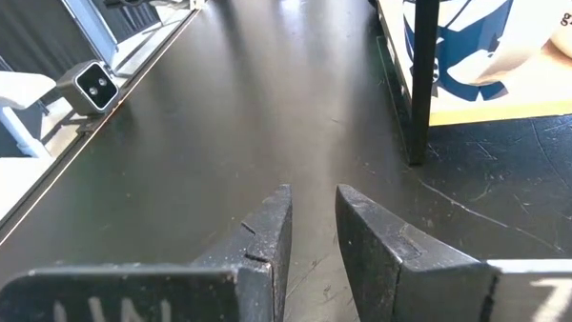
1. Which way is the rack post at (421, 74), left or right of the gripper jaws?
Right.
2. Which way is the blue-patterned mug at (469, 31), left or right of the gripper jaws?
Right.
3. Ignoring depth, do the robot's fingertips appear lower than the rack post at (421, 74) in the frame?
Yes.
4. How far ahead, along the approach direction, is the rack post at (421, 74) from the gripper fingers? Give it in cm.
7.8 centimeters.
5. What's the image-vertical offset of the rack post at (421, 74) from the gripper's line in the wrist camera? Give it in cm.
Up: 3.6 centimeters.
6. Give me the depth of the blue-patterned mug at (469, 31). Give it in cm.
14.9 centimeters.
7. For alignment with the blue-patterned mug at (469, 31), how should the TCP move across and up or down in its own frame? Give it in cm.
Right: 7.6 centimeters, up: 5.8 centimeters.
